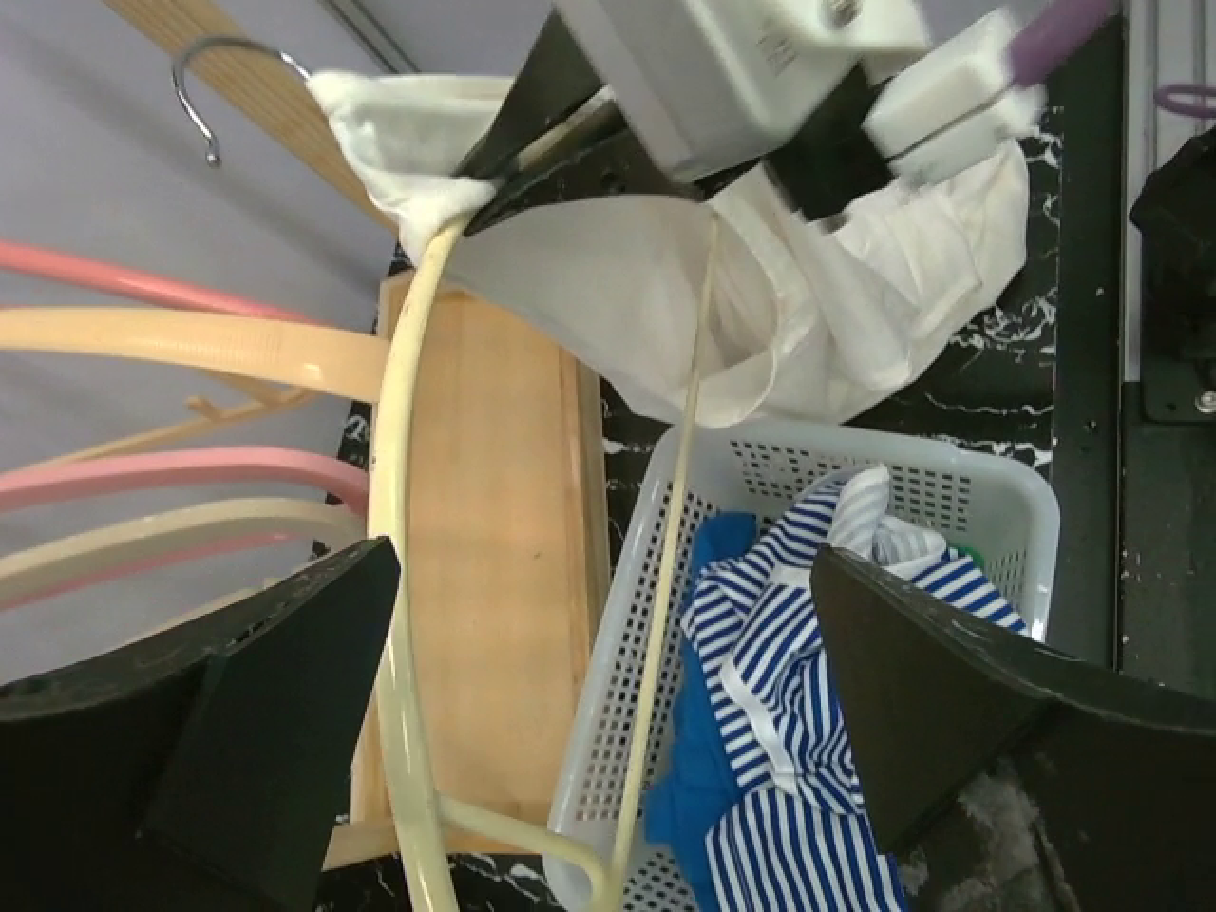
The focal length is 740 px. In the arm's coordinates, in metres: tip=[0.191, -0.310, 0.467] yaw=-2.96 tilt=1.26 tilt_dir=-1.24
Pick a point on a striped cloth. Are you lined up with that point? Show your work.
Striped cloth: pixel (791, 846)
Spot straight below the gripper: (868, 692)
Offset right in the image ≈ -0.033 m
Offset up in the image ≈ -0.087 m
Image right, in the arm's axes = (cos(yaw), sin(yaw)) = (cos(-2.96), sin(-2.96)) = (-0.984, -0.181)
Image up, in the arm's axes = (-sin(yaw), cos(yaw)) = (0.181, -0.984)
Move = offset right × image right + offset up × image up = -0.033 × (-0.984, -0.181) + (-0.087) × (0.181, -0.984) = (0.017, 0.092) m
Goal = tip + move = (0.191, -0.310) + (0.017, 0.092) = (0.208, -0.218) m
Distance to move = √(0.017² + 0.092²) = 0.094 m
Lined up (within 0.02 m)? 0.094 ≥ 0.02, so no
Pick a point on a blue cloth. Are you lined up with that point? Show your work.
Blue cloth: pixel (690, 798)
Spot straight below the gripper: (868, 692)
Offset right in the image ≈ -0.101 m
Offset up in the image ≈ -0.068 m
Image right, in the arm's axes = (cos(yaw), sin(yaw)) = (cos(-2.96), sin(-2.96)) = (-0.984, -0.181)
Image up, in the arm's axes = (-sin(yaw), cos(yaw)) = (0.181, -0.984)
Move = offset right × image right + offset up × image up = -0.101 × (-0.984, -0.181) + (-0.068) × (0.181, -0.984) = (0.087, 0.085) m
Goal = tip + move = (0.191, -0.310) + (0.087, 0.085) = (0.278, -0.225) m
Distance to move = √(0.087² + 0.085²) = 0.122 m
Lined up (within 0.02 m)? 0.122 ≥ 0.02, so no
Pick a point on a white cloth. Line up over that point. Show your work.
White cloth: pixel (825, 322)
Spot straight below the gripper: (868, 692)
Offset right in the image ≈ 0.022 m, ignoring height (the point only appears left of the landing spot because of the viewpoint)
Offset up in the image ≈ 0.180 m
Image right, in the arm's axes = (cos(yaw), sin(yaw)) = (cos(-2.96), sin(-2.96)) = (-0.984, -0.181)
Image up, in the arm's axes = (-sin(yaw), cos(yaw)) = (0.181, -0.984)
Move = offset right × image right + offset up × image up = 0.022 × (-0.984, -0.181) + 0.180 × (0.181, -0.984) = (0.011, -0.181) m
Goal = tip + move = (0.191, -0.310) + (0.011, -0.181) = (0.202, -0.491) m
Distance to move = √(0.011² + (-0.181)²) = 0.181 m
Lined up already (within 0.02 m)? 0.181 ≥ 0.02, so no
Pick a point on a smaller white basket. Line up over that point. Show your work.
Smaller white basket: pixel (990, 504)
Spot straight below the gripper: (868, 692)
Offset right in the image ≈ 0.094 m
Offset up in the image ≈ 0.105 m
Image right, in the arm's axes = (cos(yaw), sin(yaw)) = (cos(-2.96), sin(-2.96)) = (-0.984, -0.181)
Image up, in the arm's axes = (-sin(yaw), cos(yaw)) = (0.181, -0.984)
Move = offset right × image right + offset up × image up = 0.094 × (-0.984, -0.181) + 0.105 × (0.181, -0.984) = (-0.073, -0.120) m
Goal = tip + move = (0.191, -0.310) + (-0.073, -0.120) = (0.118, -0.430) m
Distance to move = √((-0.073)² + (-0.120)²) = 0.140 m
Lined up already (within 0.02 m)? 0.140 ≥ 0.02, so no
